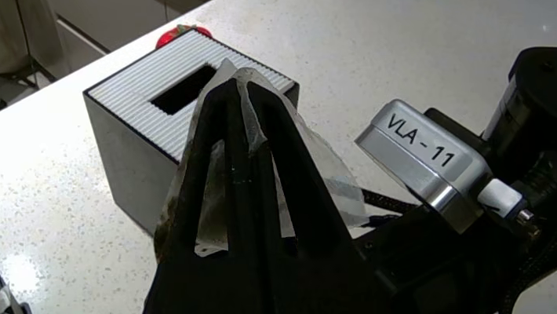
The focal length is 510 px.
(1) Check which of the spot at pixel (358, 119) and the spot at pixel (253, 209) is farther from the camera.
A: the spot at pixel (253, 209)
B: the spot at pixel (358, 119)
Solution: B
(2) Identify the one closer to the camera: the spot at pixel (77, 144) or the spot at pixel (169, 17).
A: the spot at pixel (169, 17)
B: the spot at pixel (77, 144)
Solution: B
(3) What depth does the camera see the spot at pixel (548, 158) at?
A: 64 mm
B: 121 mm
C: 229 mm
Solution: C
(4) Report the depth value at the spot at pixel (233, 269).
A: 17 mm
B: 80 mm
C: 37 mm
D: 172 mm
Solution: B
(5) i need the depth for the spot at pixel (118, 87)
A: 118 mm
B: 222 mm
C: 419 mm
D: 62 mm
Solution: C
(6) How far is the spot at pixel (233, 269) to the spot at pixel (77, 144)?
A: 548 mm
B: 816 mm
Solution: A
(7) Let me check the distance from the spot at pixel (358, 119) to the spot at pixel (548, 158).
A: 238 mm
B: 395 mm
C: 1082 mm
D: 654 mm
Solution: B
